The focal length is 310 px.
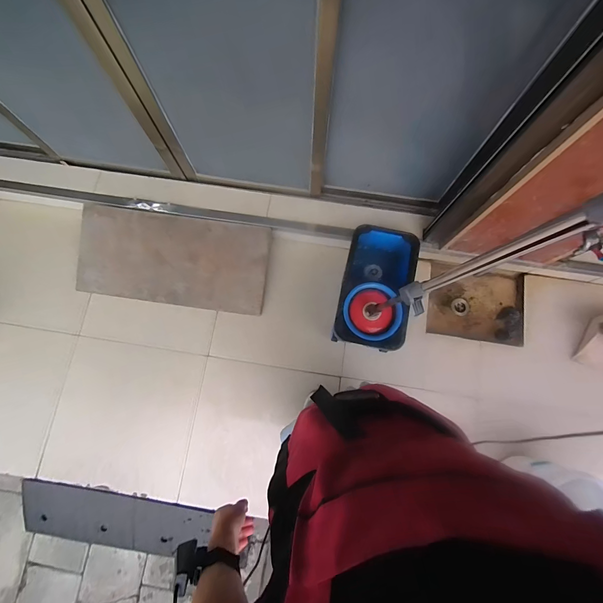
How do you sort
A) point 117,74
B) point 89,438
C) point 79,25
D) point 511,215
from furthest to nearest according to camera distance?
point 89,438 → point 511,215 → point 117,74 → point 79,25

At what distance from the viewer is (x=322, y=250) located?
134.7 cm

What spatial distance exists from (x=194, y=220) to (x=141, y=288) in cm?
38.8

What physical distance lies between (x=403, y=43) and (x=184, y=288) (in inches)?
64.99

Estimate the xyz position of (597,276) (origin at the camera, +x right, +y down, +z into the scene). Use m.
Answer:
(1.234, -0.105, 1.289)

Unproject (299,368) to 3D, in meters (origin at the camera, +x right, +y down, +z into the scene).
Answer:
(-0.008, 0.292, 1.343)

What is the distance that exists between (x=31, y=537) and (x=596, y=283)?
7.863ft

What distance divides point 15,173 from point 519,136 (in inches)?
71.53

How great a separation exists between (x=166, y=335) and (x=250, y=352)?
0.382 m

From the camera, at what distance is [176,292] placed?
4.498 feet

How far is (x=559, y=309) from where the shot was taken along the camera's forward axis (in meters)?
1.395

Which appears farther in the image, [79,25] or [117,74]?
[117,74]

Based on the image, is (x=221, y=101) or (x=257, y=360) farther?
(x=257, y=360)

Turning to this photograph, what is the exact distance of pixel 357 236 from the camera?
47.38 inches

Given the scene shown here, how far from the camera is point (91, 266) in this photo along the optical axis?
4.461 ft

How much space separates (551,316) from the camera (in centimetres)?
140.4

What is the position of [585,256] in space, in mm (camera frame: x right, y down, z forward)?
(1156, -182, 1258)

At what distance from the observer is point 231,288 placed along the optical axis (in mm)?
1389

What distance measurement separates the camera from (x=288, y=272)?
1.393 meters

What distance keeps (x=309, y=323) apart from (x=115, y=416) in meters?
0.886

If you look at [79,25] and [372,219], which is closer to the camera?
[79,25]

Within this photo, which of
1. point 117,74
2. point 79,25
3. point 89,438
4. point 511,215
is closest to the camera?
point 79,25

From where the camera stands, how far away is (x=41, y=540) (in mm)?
1082
